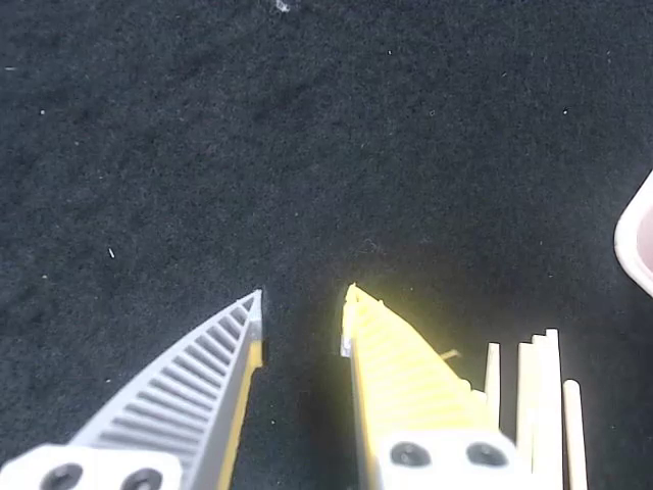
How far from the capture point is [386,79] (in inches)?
7.46

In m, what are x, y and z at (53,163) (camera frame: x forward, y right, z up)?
(0.164, -0.092, 0.026)

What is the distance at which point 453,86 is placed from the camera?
0.636 ft

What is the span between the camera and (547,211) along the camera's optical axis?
19.2 cm

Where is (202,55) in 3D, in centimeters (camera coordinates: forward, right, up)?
(17.9, -4.3, 7.0)

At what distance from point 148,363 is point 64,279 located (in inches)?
1.61

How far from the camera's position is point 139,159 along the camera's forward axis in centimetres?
16.9

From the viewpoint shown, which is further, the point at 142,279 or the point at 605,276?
the point at 605,276

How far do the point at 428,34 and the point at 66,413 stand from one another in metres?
0.198

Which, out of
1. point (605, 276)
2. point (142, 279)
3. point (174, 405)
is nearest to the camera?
point (174, 405)

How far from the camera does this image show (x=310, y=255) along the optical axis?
0.570 ft

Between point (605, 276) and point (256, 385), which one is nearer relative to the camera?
point (256, 385)

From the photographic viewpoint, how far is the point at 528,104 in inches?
7.79

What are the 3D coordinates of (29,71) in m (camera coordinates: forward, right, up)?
(0.168, -0.103, 0.060)

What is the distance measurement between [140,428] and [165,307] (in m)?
0.085

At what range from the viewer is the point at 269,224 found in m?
0.173

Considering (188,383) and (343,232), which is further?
(343,232)

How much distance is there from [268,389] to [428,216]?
89mm

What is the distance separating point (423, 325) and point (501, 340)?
32 millimetres

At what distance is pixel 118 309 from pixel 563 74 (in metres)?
0.205

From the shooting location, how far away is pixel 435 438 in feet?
0.259

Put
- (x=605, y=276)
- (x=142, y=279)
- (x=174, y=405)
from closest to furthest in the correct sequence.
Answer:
1. (x=174, y=405)
2. (x=142, y=279)
3. (x=605, y=276)

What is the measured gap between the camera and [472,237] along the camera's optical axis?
185 millimetres
